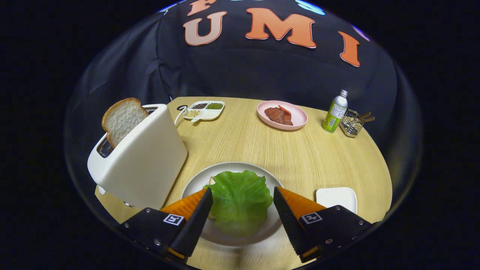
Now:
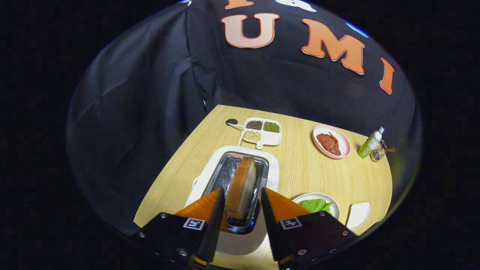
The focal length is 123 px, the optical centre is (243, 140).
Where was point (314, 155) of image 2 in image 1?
[256, 126]
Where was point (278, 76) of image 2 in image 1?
[229, 64]
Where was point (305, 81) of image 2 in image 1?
[255, 64]
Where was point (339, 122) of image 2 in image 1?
[302, 102]
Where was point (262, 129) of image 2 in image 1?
[205, 108]
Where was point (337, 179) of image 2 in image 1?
[287, 152]
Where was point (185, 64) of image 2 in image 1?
[153, 66]
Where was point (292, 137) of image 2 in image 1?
[235, 113]
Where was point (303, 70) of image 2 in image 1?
[251, 54]
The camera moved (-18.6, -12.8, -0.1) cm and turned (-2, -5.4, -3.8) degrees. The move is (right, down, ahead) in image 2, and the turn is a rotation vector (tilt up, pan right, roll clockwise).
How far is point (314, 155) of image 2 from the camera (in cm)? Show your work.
Same point in image 1: (256, 126)
Lens distortion: too large to triangulate
Depth ≈ 41.9 cm
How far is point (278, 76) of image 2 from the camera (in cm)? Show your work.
Same point in image 1: (229, 64)
Lens distortion: too large to triangulate
Depth ≈ 57.4 cm
